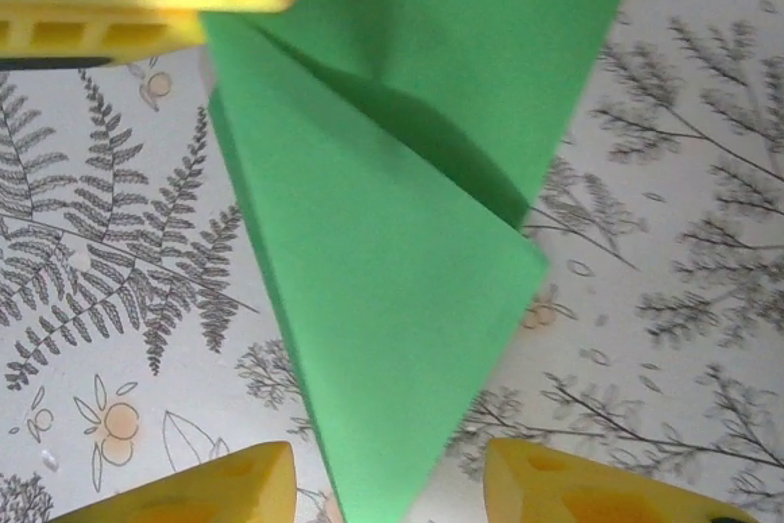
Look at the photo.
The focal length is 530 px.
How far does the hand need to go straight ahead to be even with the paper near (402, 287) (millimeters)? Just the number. 49
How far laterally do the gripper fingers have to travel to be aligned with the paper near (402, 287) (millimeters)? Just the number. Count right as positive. +4
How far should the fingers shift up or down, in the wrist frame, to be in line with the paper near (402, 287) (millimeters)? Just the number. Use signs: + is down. -10
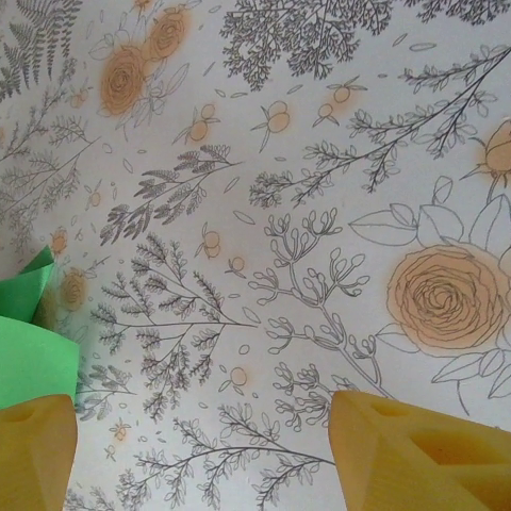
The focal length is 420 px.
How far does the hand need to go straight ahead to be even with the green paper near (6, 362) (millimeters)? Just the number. 145
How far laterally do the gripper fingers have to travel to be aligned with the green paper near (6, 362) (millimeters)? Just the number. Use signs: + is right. -124
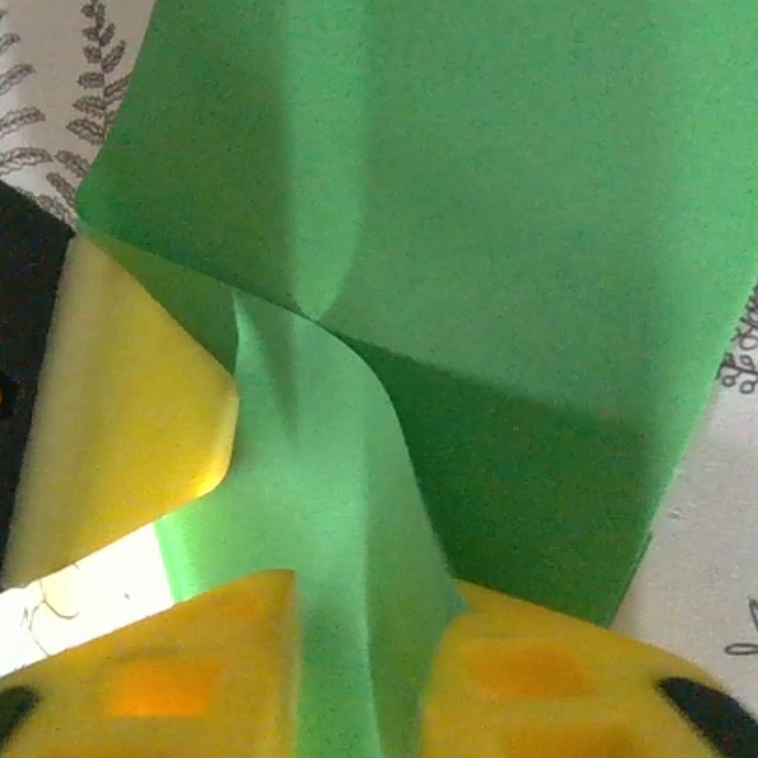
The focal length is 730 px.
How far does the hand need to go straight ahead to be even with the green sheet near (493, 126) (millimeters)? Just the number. 24
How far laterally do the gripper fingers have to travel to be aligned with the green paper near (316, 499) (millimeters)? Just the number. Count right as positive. -4
